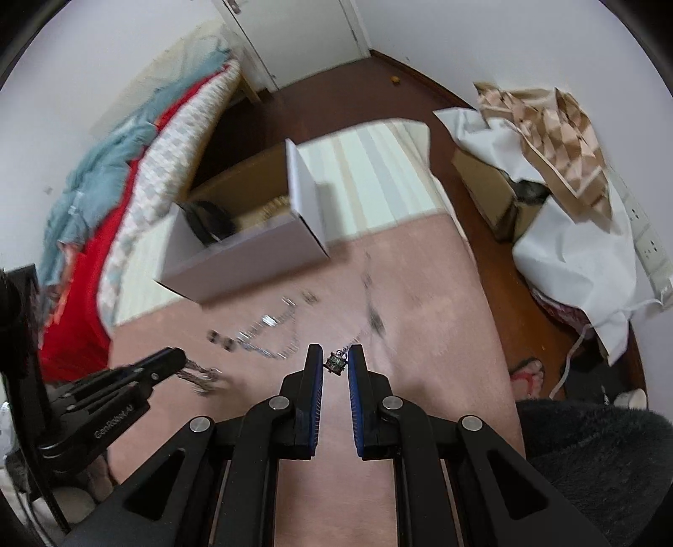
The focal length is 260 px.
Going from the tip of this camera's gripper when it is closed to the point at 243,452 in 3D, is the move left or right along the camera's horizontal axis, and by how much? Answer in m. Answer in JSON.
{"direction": "left", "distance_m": 0.024}

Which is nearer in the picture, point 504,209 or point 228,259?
point 228,259

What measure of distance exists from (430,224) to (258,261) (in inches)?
6.63

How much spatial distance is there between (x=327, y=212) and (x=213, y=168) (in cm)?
147.1

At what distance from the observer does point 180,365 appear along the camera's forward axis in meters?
0.18

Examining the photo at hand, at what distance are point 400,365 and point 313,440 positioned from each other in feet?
0.46

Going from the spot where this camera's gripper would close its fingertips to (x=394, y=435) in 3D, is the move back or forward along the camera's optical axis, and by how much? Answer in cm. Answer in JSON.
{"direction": "back", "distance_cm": 6.5}

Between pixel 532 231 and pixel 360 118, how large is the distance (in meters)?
1.00

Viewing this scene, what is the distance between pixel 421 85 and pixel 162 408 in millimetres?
1743

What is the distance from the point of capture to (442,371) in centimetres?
17.9

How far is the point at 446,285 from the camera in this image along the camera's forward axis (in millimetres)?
205

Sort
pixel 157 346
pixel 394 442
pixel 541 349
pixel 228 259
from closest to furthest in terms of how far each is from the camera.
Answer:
pixel 394 442, pixel 228 259, pixel 157 346, pixel 541 349

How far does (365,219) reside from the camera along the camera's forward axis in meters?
0.26

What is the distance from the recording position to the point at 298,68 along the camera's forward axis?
1.58 m

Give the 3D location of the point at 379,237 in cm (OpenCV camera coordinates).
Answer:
(4.4, -4.8, 24.6)

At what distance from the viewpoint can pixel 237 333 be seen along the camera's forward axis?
0.835 feet

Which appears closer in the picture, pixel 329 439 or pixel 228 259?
pixel 329 439

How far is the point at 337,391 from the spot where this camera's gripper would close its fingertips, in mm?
85

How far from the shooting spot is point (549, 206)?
0.41 metres

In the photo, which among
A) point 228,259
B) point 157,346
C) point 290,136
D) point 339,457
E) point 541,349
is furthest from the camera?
point 290,136

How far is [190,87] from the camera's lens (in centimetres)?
111.1

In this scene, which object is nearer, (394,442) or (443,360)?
(394,442)

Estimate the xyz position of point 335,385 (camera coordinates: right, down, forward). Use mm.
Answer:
(1, 81, 201)

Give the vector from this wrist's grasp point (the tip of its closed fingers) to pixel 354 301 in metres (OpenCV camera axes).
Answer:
(0.017, -0.023, 0.098)

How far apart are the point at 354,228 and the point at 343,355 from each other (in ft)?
0.53

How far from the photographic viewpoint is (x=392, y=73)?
1272mm

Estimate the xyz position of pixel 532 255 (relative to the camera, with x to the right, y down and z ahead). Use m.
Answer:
(0.458, -0.071, 0.469)
